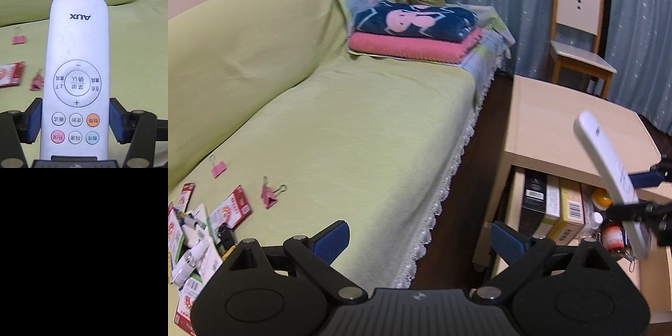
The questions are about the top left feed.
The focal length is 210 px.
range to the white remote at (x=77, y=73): 118 mm
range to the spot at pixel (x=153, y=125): 85 mm
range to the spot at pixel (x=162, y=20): 662 mm
